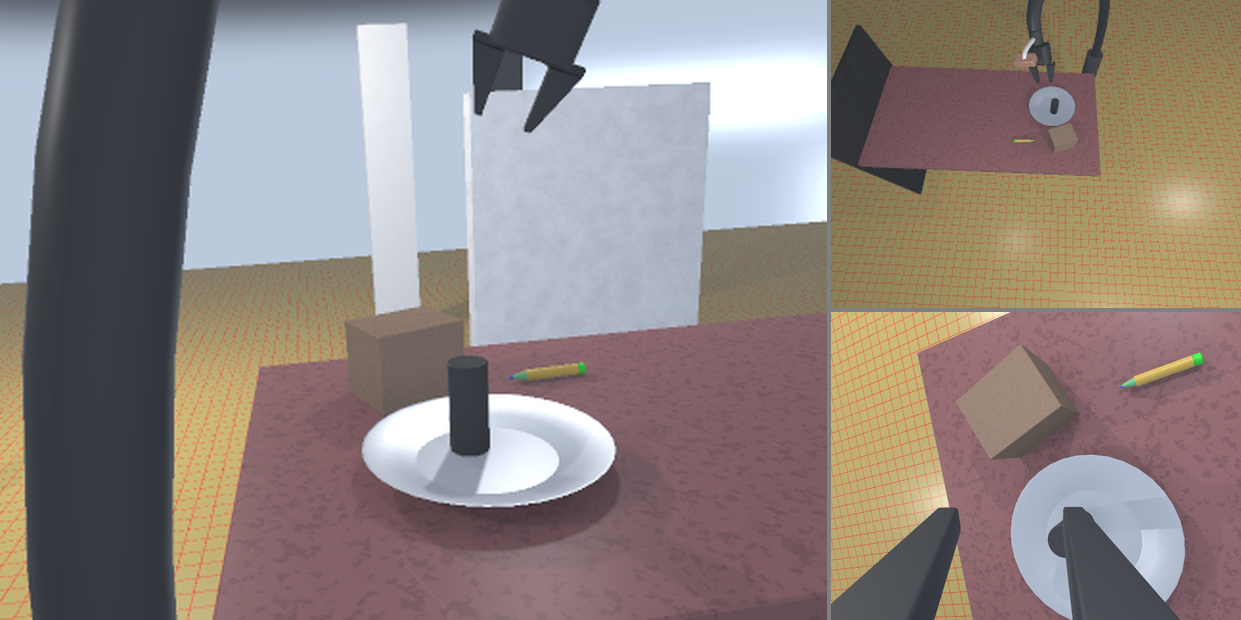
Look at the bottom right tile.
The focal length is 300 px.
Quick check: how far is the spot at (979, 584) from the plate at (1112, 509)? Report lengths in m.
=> 0.251 meters.
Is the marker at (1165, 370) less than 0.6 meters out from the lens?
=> Yes.
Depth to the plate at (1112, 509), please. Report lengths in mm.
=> 403 millimeters.
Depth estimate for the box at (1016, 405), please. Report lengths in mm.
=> 353 millimeters.
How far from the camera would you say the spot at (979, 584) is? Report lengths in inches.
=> 19.3 inches.
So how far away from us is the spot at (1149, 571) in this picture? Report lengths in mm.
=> 385 millimeters.
